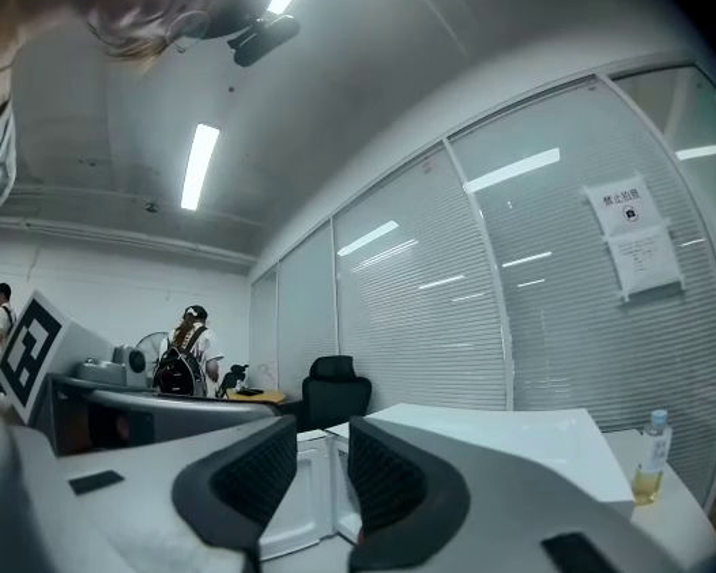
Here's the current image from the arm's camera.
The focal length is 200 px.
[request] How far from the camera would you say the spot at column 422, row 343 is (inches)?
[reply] Approx. 41.1 in
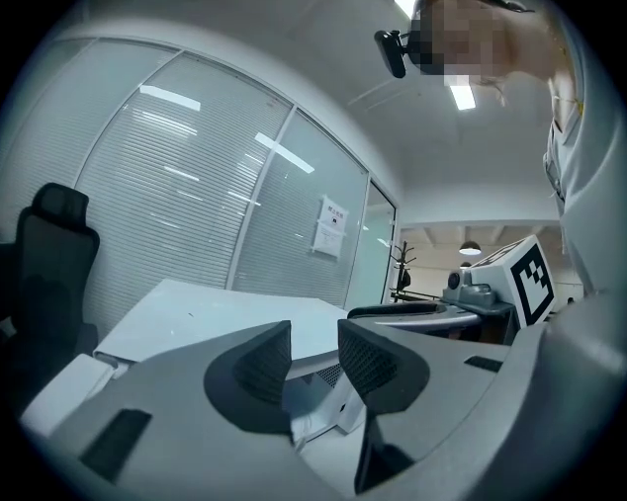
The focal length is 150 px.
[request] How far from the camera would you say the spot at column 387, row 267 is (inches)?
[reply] Approx. 78.6 in
